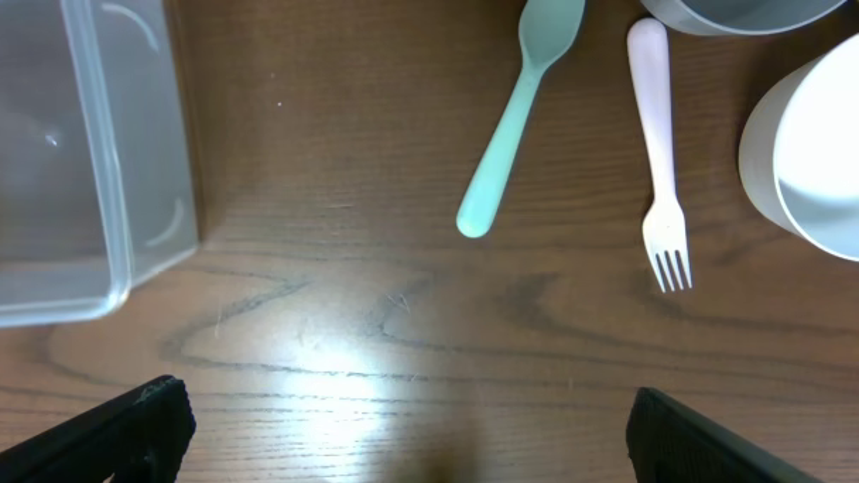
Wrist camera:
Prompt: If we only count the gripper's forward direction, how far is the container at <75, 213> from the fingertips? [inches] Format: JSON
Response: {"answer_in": 8.0}

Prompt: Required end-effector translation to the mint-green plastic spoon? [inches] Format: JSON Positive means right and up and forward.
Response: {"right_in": 3.1, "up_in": 2.7, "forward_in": 8.5}

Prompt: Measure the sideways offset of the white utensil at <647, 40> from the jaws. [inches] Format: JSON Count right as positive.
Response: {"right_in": 5.4}

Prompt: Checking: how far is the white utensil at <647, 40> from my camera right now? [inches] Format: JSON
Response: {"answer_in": 10.2}

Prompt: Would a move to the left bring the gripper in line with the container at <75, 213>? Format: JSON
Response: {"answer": true}

